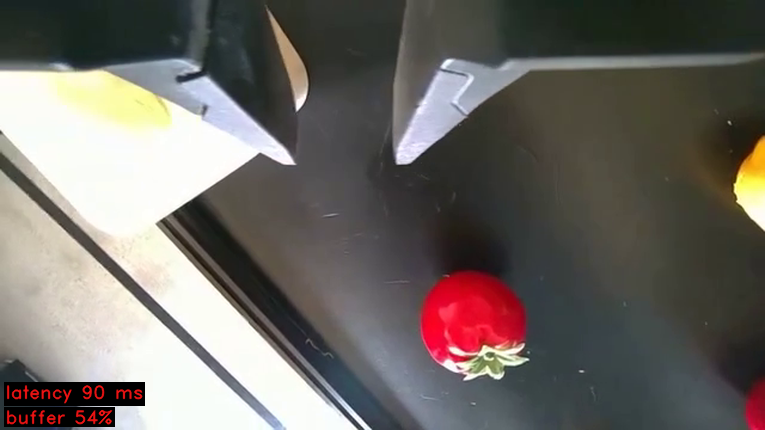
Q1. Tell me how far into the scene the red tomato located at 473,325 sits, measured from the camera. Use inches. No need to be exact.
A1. 9 in

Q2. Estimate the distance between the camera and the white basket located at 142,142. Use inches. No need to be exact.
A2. 10 in

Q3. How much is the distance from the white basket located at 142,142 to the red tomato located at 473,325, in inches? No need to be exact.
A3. 10 in

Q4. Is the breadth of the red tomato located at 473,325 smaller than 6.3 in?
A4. yes

